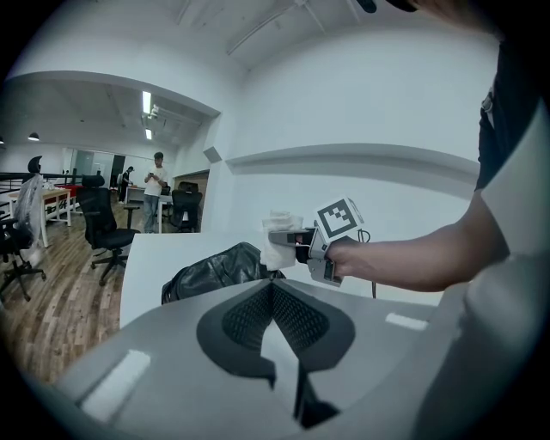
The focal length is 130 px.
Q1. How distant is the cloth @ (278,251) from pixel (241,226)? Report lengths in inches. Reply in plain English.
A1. The real-world distance between pixel (241,226) and the cloth @ (278,251) is approximately 49.0 inches.

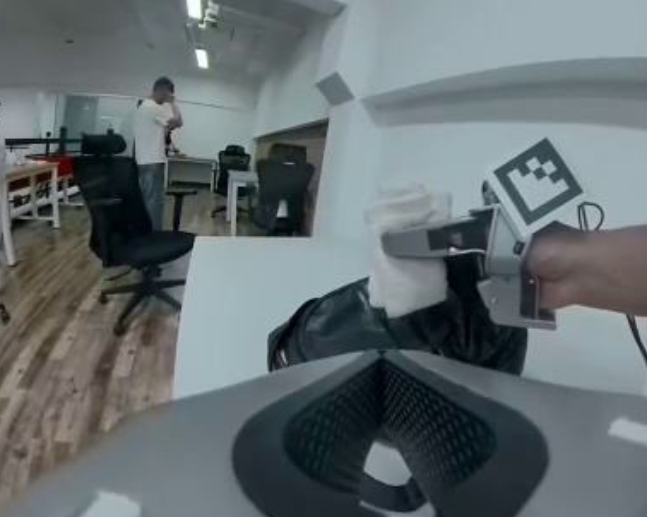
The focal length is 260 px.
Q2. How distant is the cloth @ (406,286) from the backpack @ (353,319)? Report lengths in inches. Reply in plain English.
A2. The real-world distance between the backpack @ (353,319) and the cloth @ (406,286) is approximately 6.0 inches.

